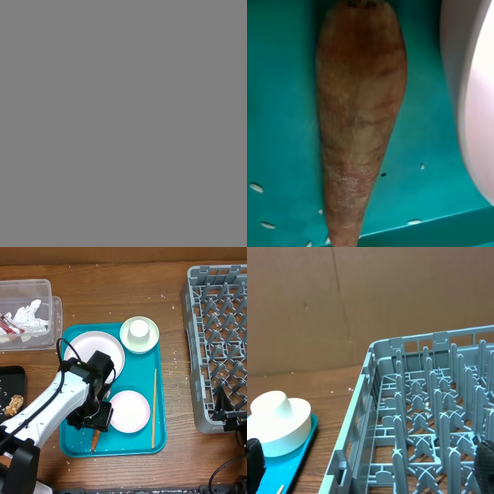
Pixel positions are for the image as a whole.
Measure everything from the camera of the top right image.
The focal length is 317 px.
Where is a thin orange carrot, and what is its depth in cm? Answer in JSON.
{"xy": [360, 122], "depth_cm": 8.9}
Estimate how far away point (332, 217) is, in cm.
13.2
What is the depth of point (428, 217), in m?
0.164
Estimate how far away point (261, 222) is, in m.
0.154
